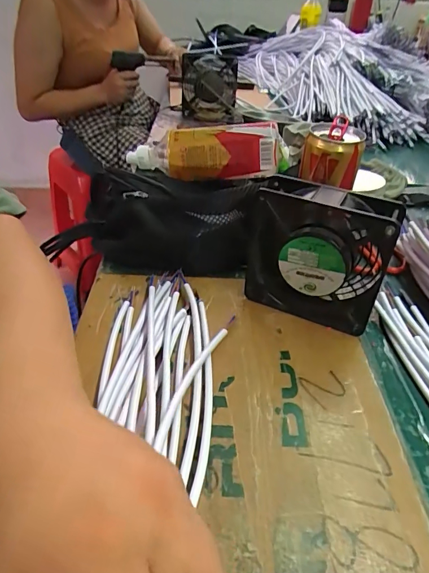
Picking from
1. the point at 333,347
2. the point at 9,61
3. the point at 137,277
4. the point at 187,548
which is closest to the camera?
the point at 187,548

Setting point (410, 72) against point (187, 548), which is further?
point (410, 72)

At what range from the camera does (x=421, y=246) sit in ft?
1.442

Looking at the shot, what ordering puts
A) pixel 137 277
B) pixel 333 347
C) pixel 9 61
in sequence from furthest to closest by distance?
pixel 9 61 → pixel 137 277 → pixel 333 347

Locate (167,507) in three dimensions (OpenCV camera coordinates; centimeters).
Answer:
(-1.8, 8.4, 15.3)

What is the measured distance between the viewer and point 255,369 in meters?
0.343

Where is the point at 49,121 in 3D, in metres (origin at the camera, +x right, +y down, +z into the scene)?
(-0.515, -0.513, 1.254)

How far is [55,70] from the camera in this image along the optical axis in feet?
3.604

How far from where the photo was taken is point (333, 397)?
322 millimetres

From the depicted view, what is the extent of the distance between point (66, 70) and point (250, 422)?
1.159m

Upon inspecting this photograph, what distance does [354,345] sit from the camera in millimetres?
365

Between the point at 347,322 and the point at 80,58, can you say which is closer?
the point at 347,322

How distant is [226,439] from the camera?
0.288 m

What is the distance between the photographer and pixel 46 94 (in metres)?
1.136

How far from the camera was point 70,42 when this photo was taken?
1.069 meters

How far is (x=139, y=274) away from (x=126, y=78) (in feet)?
2.840

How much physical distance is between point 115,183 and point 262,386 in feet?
0.962

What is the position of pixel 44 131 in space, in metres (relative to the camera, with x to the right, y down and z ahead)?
(-0.539, -0.491, 1.273)

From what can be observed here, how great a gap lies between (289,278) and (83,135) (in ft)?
3.473

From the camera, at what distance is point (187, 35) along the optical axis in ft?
4.749

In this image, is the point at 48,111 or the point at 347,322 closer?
the point at 347,322

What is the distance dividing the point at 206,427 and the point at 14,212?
22.5 centimetres

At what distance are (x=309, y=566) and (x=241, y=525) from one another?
0.043m
